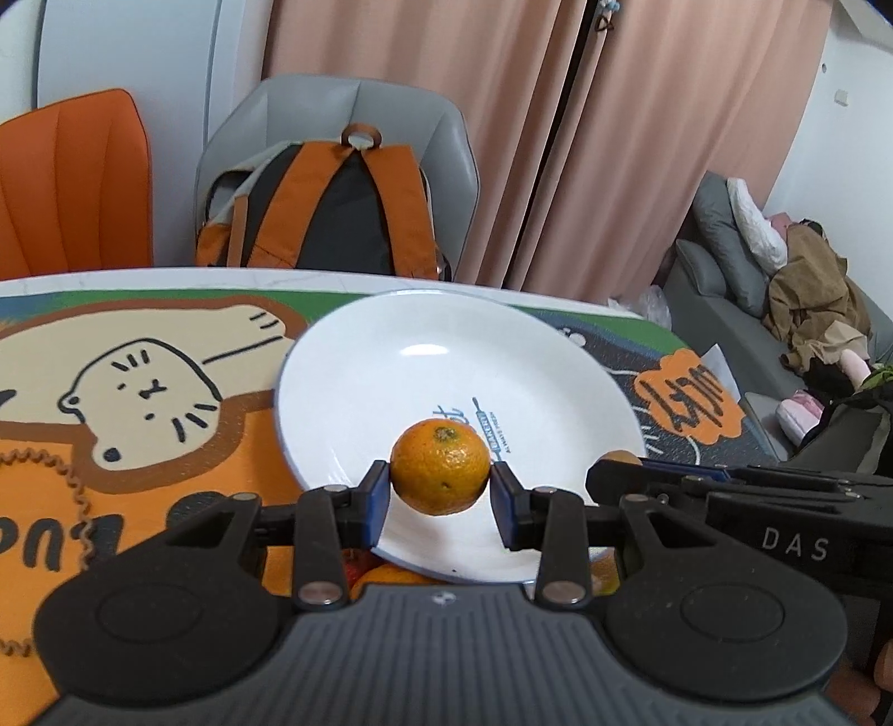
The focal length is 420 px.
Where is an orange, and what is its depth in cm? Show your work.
Position in the image: (438, 467)
Endpoints: (440, 418), (440, 516)
Span in pixels = 516 - 418 = 98 px
True span ≈ 3.5 cm
Distance from the camera = focal length · true span / span in pixels = 420 · 3.5 / 98 = 15.0 cm
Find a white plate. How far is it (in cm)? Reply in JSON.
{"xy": [390, 358], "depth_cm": 25.9}
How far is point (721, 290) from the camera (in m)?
1.577
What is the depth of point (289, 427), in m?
0.176
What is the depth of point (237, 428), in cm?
21.3
